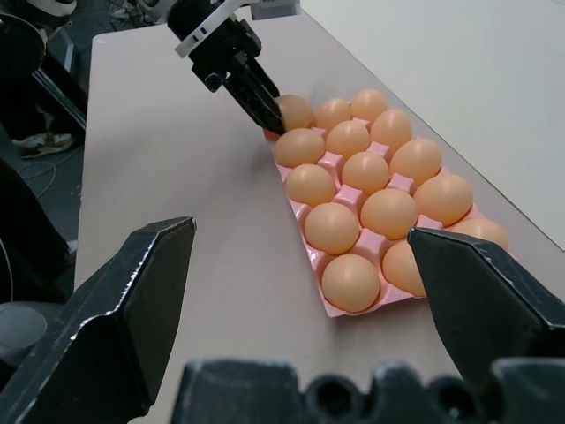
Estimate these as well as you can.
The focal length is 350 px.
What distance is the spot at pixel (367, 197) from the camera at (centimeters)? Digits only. 28.4
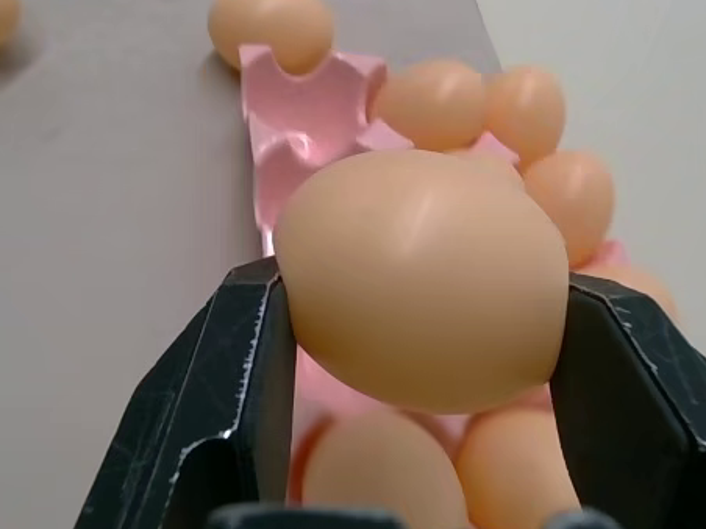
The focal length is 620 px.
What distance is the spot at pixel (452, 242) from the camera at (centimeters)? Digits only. 8.5
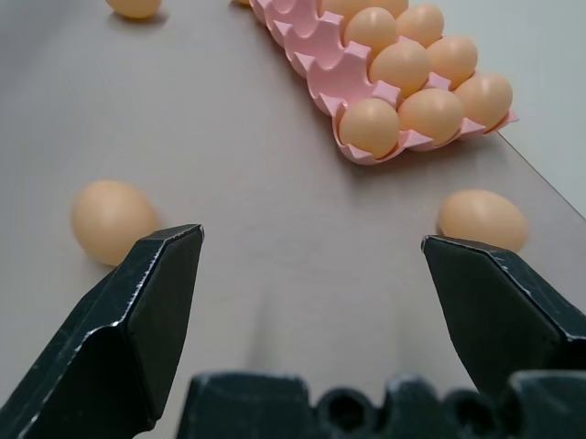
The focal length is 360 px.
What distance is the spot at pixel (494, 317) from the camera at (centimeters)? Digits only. 7.1
